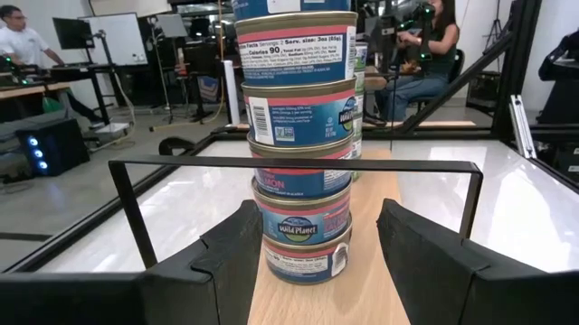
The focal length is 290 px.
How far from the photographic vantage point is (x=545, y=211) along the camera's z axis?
0.400m

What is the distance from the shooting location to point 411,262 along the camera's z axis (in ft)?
0.263

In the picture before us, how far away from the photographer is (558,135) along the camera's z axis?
679mm

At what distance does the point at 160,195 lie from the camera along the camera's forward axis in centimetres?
54.6

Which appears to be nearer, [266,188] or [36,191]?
[266,188]

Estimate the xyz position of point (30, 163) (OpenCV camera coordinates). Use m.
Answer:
(-2.868, -0.021, 3.168)

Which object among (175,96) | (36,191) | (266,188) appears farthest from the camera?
(175,96)

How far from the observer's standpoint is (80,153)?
3.489 metres

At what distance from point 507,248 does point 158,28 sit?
522.2 cm

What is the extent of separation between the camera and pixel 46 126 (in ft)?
10.287

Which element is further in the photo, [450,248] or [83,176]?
[83,176]

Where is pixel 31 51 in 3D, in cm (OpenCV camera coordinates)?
(-303.8, -133.8, 337.3)

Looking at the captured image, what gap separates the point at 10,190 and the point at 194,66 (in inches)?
110.83

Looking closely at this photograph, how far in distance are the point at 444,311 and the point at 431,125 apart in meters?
0.805

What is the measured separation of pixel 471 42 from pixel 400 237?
19.131 feet

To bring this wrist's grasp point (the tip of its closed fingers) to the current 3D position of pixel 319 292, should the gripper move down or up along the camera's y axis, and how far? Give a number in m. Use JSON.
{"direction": "down", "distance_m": 0.091}

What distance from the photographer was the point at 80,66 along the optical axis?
3.776 meters

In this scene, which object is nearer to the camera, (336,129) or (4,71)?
(336,129)

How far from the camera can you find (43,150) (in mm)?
3158

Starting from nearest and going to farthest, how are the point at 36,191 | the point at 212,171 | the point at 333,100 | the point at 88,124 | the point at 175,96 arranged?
the point at 333,100
the point at 212,171
the point at 36,191
the point at 88,124
the point at 175,96

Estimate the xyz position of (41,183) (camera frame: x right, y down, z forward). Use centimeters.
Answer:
(-262.9, 18.8, 303.0)

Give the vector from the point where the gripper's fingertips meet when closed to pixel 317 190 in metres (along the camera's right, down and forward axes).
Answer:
(0.010, 0.000, 0.116)

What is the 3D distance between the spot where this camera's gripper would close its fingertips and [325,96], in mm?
108

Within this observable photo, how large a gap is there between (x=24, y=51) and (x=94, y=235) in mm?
4228

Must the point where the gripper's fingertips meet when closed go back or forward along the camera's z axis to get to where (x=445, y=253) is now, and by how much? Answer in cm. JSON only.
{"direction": "back", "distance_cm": 4.4}

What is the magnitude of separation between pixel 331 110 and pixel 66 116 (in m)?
4.347

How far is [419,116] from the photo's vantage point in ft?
2.472
